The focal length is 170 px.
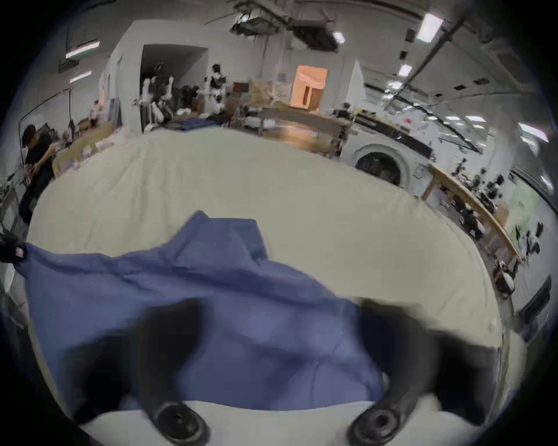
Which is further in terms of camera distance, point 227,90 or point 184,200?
point 227,90

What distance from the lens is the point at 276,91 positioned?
4.072 ft

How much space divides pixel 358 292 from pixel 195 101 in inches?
197.80

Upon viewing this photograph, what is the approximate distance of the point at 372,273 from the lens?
24.0 centimetres

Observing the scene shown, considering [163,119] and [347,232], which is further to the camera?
[163,119]

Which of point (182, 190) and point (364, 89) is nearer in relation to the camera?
point (182, 190)

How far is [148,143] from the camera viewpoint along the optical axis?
1.784 ft

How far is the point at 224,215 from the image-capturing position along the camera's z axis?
0.29m

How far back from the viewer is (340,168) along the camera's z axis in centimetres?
62.1

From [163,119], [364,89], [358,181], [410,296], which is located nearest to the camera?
[410,296]

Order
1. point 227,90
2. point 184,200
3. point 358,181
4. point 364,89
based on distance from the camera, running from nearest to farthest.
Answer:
point 184,200
point 358,181
point 227,90
point 364,89

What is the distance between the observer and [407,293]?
0.702 ft

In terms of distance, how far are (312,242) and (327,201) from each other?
0.15 m

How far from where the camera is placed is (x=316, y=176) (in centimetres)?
49.1

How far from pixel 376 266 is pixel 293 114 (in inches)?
49.09

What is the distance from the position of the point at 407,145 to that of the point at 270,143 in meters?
0.86

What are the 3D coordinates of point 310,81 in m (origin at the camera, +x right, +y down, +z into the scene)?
(1.107, -4.948, 4.291)

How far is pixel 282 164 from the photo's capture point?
0.52 metres

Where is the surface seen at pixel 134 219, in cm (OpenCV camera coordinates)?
(-27.0, -0.7, 23.3)

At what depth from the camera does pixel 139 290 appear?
0.352ft

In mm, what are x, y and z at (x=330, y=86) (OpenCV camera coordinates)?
(1698, -4560, 4097)

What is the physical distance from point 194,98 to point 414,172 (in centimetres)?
481.9

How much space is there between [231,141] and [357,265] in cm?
68.4
